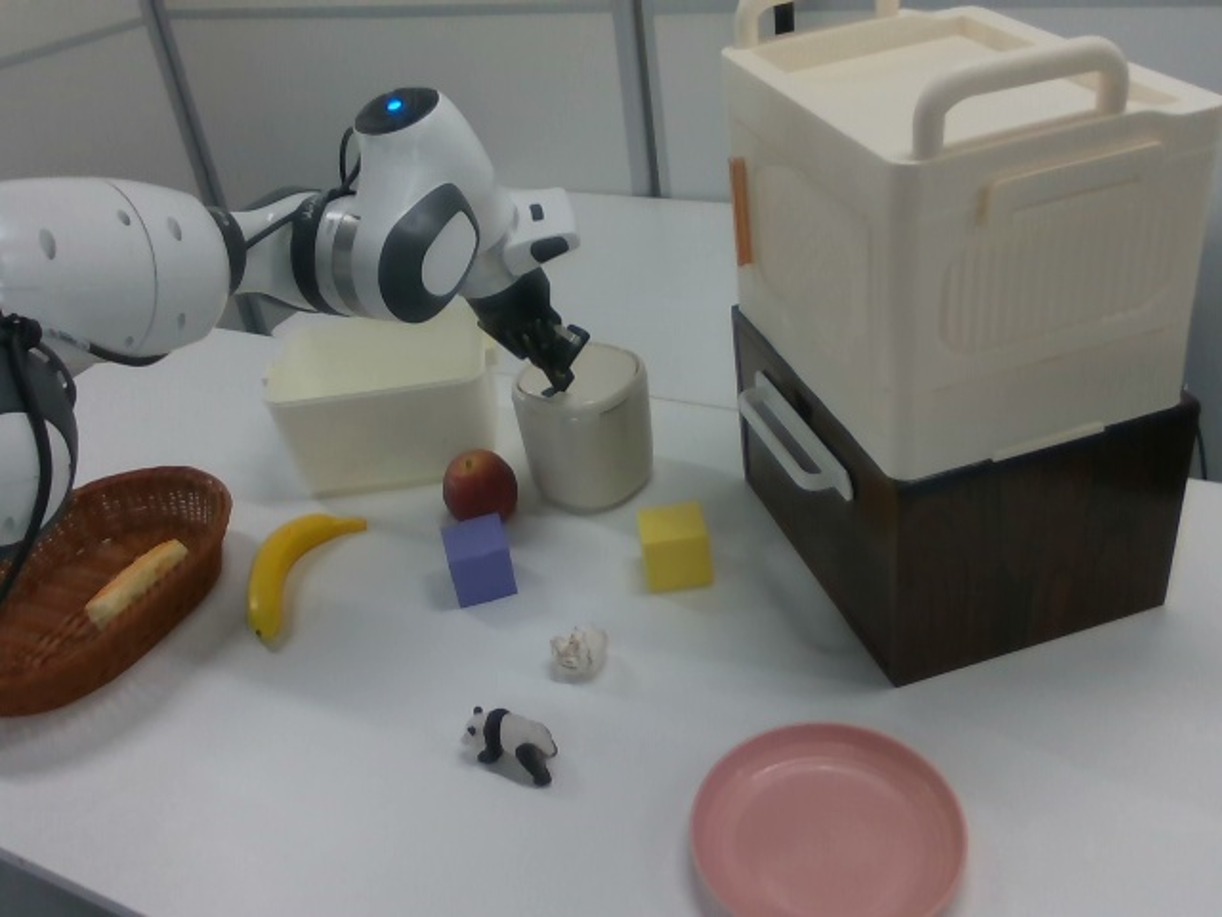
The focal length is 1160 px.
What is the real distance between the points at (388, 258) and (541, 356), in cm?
26.3
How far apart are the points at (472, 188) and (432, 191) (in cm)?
4.6
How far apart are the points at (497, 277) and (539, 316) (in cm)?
7.2
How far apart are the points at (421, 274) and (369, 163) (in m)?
0.09
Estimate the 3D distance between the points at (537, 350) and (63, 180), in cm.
49.9
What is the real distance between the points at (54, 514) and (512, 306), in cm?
49.9
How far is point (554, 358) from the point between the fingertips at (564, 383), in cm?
5.3
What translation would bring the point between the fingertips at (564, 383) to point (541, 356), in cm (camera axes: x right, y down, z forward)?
-1.9, -2.1, -7.0
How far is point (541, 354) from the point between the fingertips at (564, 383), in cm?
7.7
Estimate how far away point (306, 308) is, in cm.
94.2
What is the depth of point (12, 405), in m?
0.56
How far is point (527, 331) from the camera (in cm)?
107.6
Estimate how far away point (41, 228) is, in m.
0.62
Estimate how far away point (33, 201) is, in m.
0.63
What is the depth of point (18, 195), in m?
0.63
